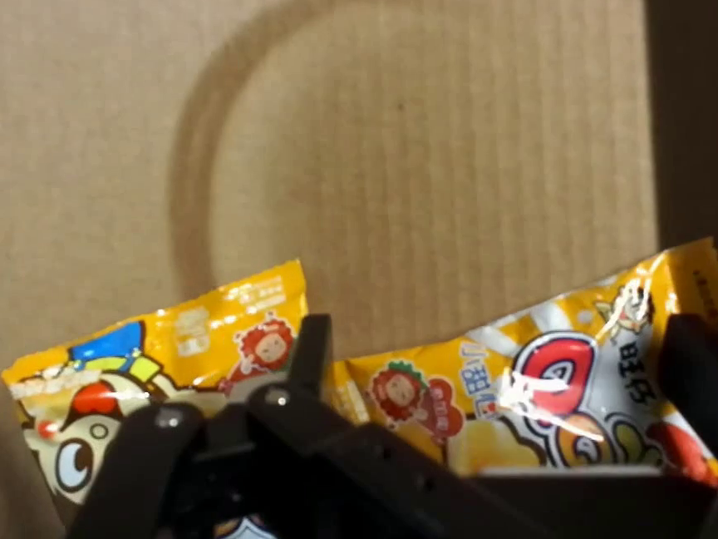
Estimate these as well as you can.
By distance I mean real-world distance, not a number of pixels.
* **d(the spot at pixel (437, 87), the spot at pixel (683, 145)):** 2.8 inches.
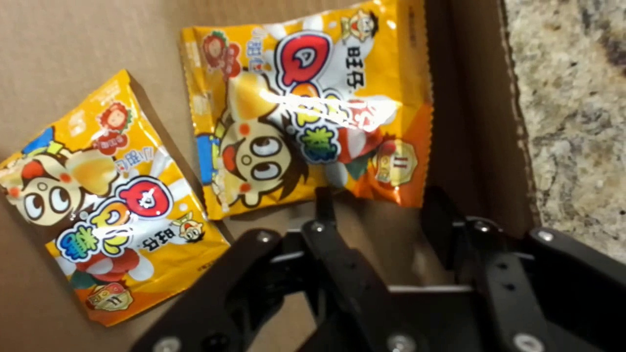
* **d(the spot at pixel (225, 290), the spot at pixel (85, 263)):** 5.5 inches.
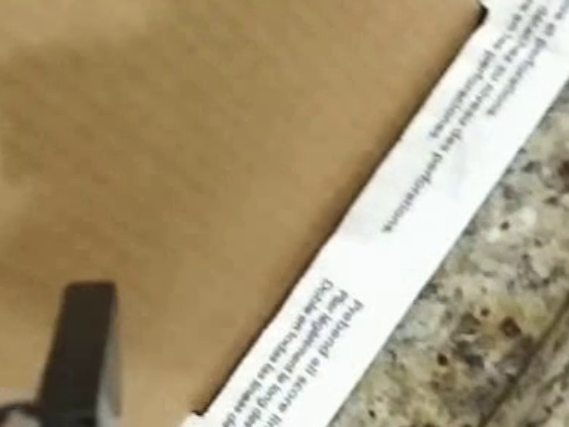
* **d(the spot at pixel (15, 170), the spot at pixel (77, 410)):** 5.6 inches.
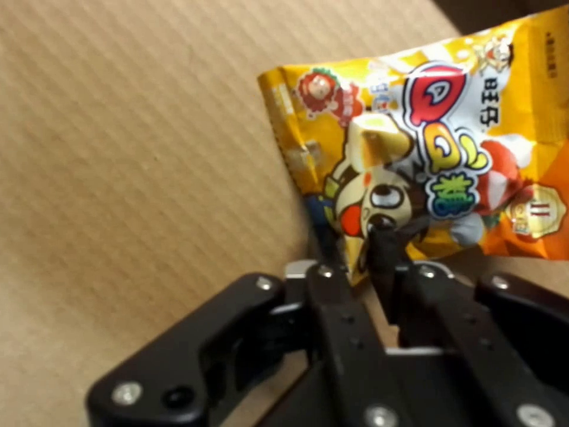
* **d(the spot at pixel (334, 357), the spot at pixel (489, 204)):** 3.8 inches.
